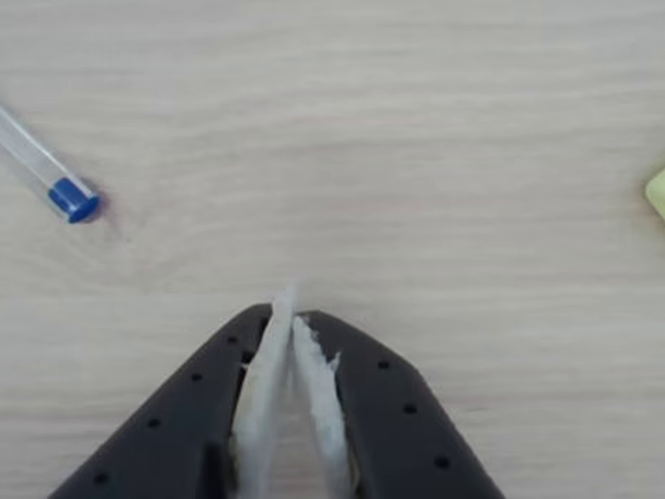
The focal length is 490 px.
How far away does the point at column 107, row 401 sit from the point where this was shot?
0.132 metres
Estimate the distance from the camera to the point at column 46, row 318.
0.134 metres
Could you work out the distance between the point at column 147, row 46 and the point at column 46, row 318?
0.082 metres
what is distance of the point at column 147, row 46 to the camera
0.141 metres
